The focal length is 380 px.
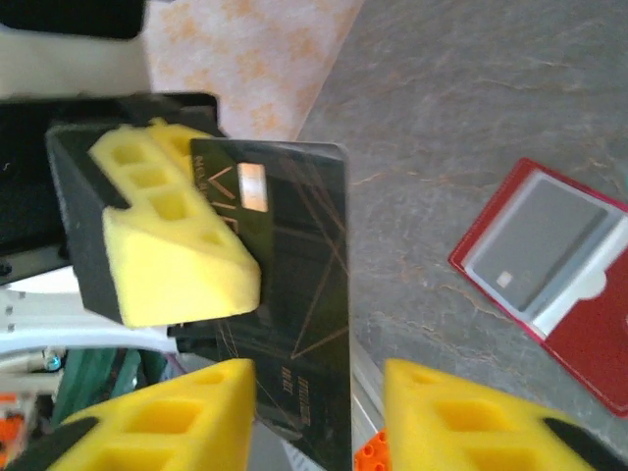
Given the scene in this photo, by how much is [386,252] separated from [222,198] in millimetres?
321

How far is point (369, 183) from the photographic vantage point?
0.458m

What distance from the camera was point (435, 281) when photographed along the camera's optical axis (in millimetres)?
344

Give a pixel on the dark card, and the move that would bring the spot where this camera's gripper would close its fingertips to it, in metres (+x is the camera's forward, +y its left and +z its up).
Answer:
(295,255), offset (-0.007, 0.005, 0.030)

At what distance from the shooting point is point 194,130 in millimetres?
127

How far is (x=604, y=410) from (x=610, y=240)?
101 millimetres

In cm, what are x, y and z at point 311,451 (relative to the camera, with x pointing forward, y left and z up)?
(10.6, 0.2, -6.1)

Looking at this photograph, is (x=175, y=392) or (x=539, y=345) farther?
(x=539, y=345)

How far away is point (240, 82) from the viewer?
0.650m

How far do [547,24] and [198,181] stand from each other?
0.355m

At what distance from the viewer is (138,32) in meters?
0.126

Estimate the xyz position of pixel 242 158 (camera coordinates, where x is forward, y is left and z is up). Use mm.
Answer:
(90, 18, 17)

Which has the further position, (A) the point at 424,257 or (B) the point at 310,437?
(A) the point at 424,257

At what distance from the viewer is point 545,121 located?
0.986ft

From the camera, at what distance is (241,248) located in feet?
0.316

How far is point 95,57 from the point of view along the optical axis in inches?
4.79

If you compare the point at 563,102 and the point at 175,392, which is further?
the point at 563,102

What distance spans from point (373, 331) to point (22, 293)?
1.189 ft
